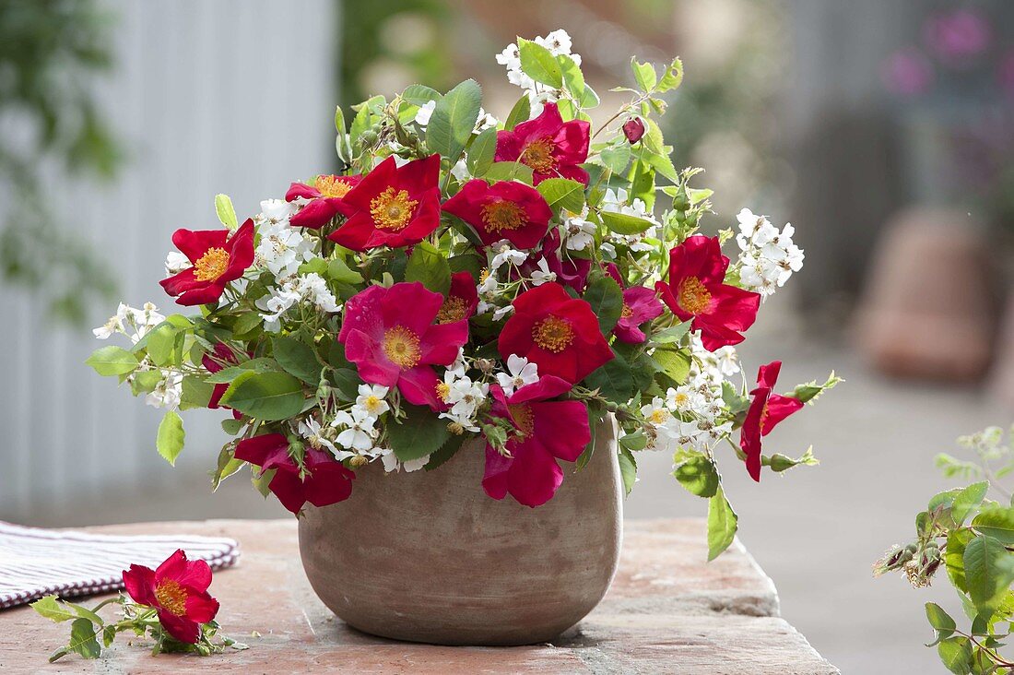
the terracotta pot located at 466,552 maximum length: 17.7 cm
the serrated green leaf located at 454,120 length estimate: 4.3 cm
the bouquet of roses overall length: 37.9 cm
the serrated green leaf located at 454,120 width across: 2.4 cm
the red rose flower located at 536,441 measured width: 6.7 cm
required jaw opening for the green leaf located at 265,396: 2.5 cm
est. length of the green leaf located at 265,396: 4.2 cm
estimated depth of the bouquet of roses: 102.0 cm
